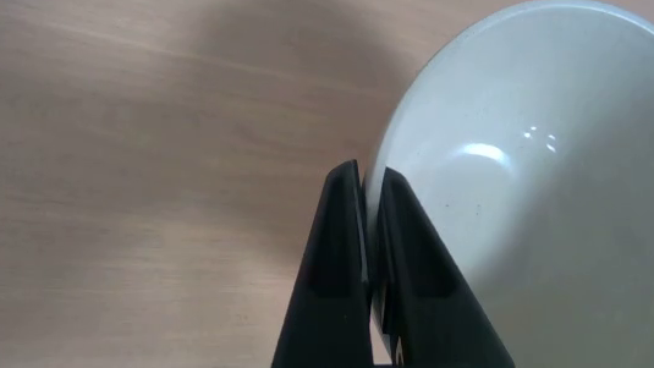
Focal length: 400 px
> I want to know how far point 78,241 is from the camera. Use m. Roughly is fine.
0.17 m
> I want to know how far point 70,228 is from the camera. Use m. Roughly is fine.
0.17 m
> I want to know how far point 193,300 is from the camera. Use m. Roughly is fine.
0.18 m
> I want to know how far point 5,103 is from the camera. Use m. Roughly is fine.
0.17 m
